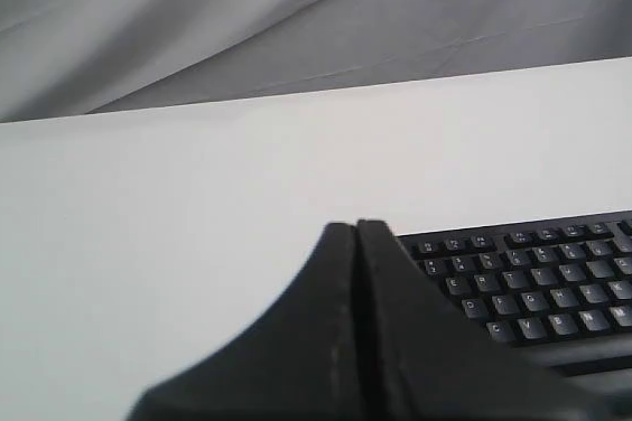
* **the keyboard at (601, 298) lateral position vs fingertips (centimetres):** right: 14.9
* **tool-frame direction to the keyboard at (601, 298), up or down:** down
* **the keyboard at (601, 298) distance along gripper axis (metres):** 0.179
